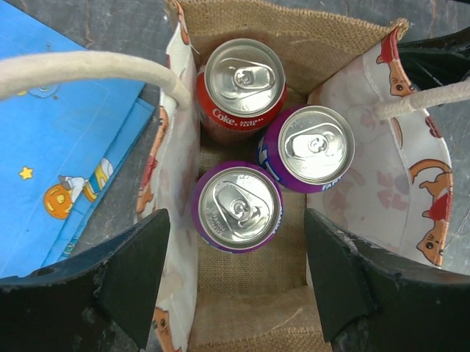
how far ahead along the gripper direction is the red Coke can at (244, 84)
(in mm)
Around 87 mm.
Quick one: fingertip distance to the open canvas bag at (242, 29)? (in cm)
Around 11.4 cm.
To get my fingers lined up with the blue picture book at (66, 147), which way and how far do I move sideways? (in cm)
Left: 16.6 cm.
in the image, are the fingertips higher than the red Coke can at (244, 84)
No.
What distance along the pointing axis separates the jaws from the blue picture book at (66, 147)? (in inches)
Around 4.7 in.
